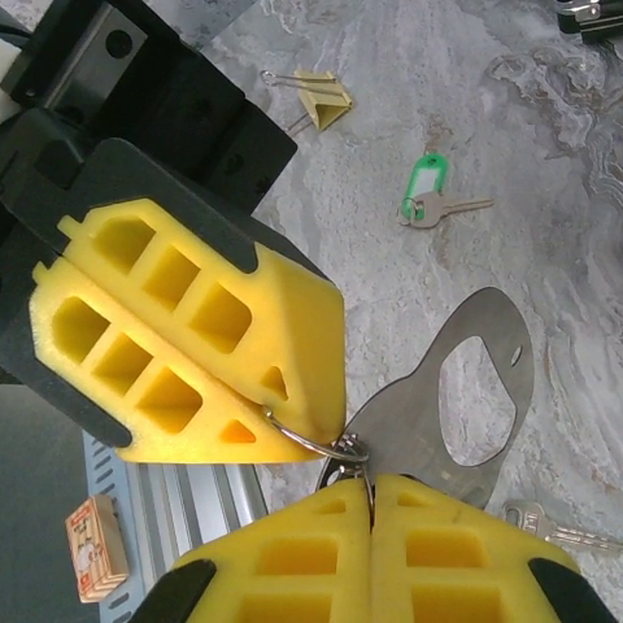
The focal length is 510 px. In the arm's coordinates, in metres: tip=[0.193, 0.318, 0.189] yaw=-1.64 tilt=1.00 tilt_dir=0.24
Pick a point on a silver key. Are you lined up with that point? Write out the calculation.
Silver key: at (562, 530)
Spot straight below the gripper: (531, 545)
Error right in the picture ~ 0.015 m
Error up in the picture ~ 0.006 m
Picture right, in the arm's axes = (cos(yaw), sin(yaw)) = (cos(-1.64), sin(-1.64)) = (-0.069, -0.998)
Picture up, in the arm's axes = (-sin(yaw), cos(yaw)) = (0.998, -0.069)
Move = error right * picture right + error up * picture up = 0.015 * (-0.069, -0.998) + 0.006 * (0.998, -0.069) = (0.005, -0.015) m
Target = tip + move = (0.193, 0.318) + (0.005, -0.015) = (0.198, 0.303) m
Length of the move = sqrt(0.005**2 + (-0.015)**2) = 0.016 m
Lined up (within 0.02 m)? 0.016 < 0.02, so yes
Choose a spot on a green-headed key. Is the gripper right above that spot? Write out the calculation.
Green-headed key: at (421, 187)
Spot straight below the gripper: (531, 545)
Error right in the picture ~ -0.036 m
Error up in the picture ~ 0.218 m
Picture right, in the arm's axes = (cos(yaw), sin(yaw)) = (cos(-1.64), sin(-1.64)) = (-0.069, -0.998)
Picture up, in the arm's axes = (-sin(yaw), cos(yaw)) = (0.998, -0.069)
Move = error right * picture right + error up * picture up = -0.036 * (-0.069, -0.998) + 0.218 * (0.998, -0.069) = (0.220, 0.021) m
Target = tip + move = (0.193, 0.318) + (0.220, 0.021) = (0.413, 0.339) m
Length of the move = sqrt(0.220**2 + 0.021**2) = 0.221 m
Lined up (within 0.02 m)? 0.221 >= 0.02, so no
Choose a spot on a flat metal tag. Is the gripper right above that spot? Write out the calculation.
Flat metal tag: at (421, 408)
Spot straight below the gripper: (531, 545)
Error right in the picture ~ -0.048 m
Error up in the picture ~ 0.071 m
Picture right, in the arm's axes = (cos(yaw), sin(yaw)) = (cos(-1.64), sin(-1.64)) = (-0.069, -0.998)
Picture up, in the arm's axes = (-sin(yaw), cos(yaw)) = (0.998, -0.069)
Move = error right * picture right + error up * picture up = -0.048 * (-0.069, -0.998) + 0.071 * (0.998, -0.069) = (0.074, 0.043) m
Target = tip + move = (0.193, 0.318) + (0.074, 0.043) = (0.267, 0.361) m
Length of the move = sqrt(0.074**2 + 0.043**2) = 0.086 m
Lined up (within 0.02 m)? 0.086 >= 0.02, so no
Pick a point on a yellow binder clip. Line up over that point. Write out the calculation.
Yellow binder clip: at (319, 100)
Spot straight below the gripper: (531, 545)
Error right in the picture ~ -0.108 m
Error up in the picture ~ 0.324 m
Picture right, in the arm's axes = (cos(yaw), sin(yaw)) = (cos(-1.64), sin(-1.64)) = (-0.069, -0.998)
Picture up, in the arm's axes = (-sin(yaw), cos(yaw)) = (0.998, -0.069)
Move = error right * picture right + error up * picture up = -0.108 * (-0.069, -0.998) + 0.324 * (0.998, -0.069) = (0.331, 0.085) m
Target = tip + move = (0.193, 0.318) + (0.331, 0.085) = (0.524, 0.403) m
Length of the move = sqrt(0.331**2 + 0.085**2) = 0.342 m
Lined up already (within 0.02 m)? 0.342 >= 0.02, so no
